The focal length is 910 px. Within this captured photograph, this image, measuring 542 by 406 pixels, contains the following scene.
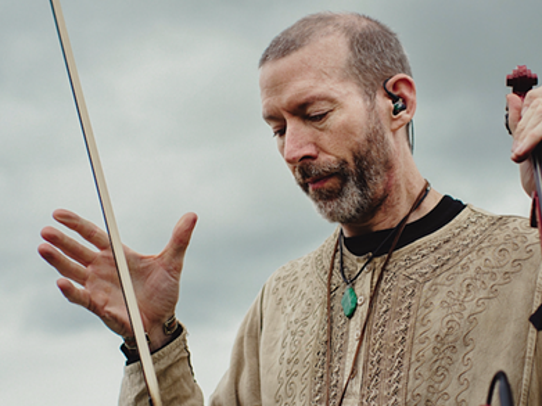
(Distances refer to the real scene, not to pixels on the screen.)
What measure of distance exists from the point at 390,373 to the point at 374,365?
6 centimetres

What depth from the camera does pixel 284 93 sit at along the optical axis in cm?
268

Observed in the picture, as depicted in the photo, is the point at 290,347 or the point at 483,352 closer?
the point at 483,352

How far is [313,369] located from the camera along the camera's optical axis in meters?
2.73

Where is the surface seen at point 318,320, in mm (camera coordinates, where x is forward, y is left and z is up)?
(2856, -150, -373)

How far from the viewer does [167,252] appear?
2.70m

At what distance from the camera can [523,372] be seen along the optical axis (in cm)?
232

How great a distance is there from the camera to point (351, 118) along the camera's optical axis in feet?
8.79

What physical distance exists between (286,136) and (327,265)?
0.54 m

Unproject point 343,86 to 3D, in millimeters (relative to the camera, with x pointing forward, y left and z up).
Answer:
(2704, -216, 347)

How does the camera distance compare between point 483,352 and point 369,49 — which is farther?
point 369,49

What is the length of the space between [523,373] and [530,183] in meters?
0.54

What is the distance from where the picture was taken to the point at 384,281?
2.72 meters

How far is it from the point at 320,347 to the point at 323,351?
0.08ft

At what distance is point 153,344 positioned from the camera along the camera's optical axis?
2692 mm

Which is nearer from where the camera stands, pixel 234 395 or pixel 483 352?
pixel 483 352

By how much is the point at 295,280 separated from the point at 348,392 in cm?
60

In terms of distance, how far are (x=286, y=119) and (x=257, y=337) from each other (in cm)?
86

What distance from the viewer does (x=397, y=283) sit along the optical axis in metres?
2.69

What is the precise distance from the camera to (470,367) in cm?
239

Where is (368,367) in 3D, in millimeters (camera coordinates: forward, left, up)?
(2577, -279, -474)
